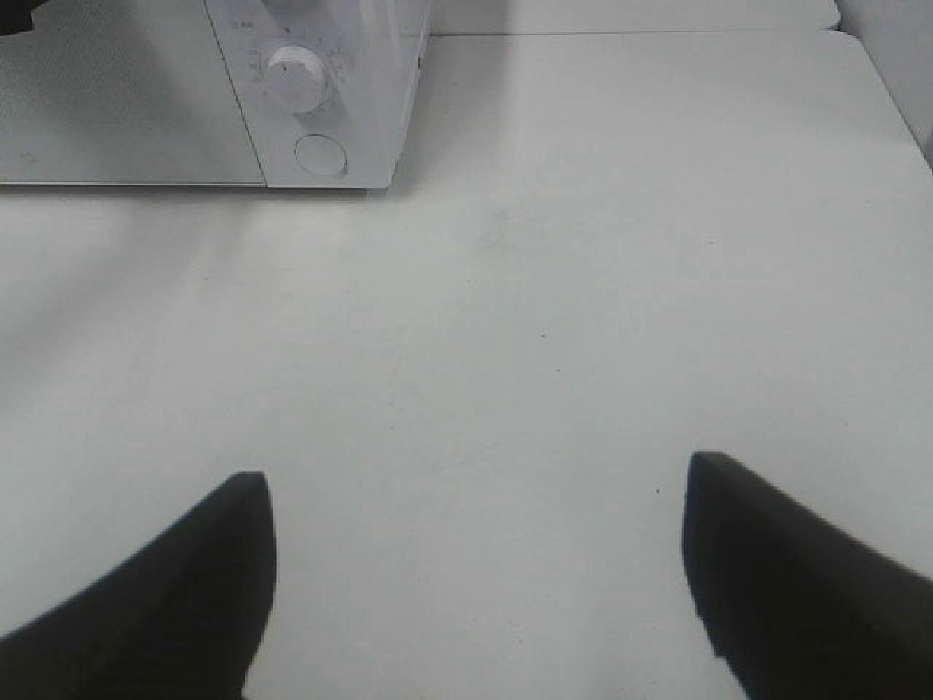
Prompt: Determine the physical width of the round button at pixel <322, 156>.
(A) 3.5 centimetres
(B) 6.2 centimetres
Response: (A) 3.5 centimetres

